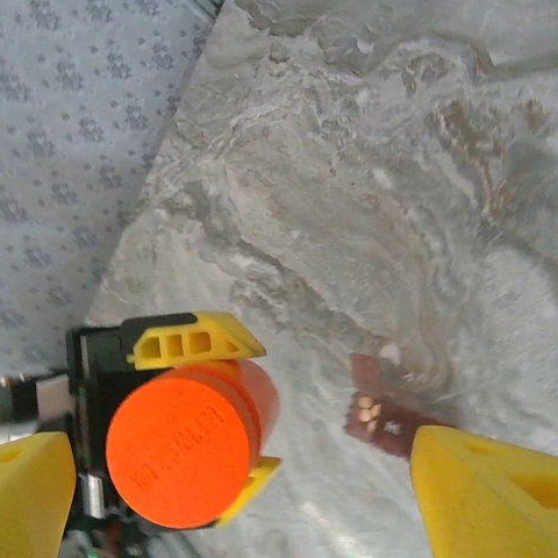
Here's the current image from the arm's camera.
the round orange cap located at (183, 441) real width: 51 millimeters.
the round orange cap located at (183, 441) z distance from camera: 151 millimeters.
